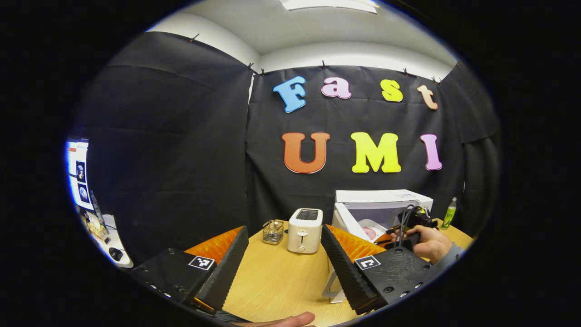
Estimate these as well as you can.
the microwave near column 383, row 200 camera range (cm) = 42.8
the white toaster near column 305, row 224 camera range (cm) = 44.8
pixel column 347, row 204 camera range (cm) = 43.7
pixel column 189, row 253 camera range (cm) = 6.6
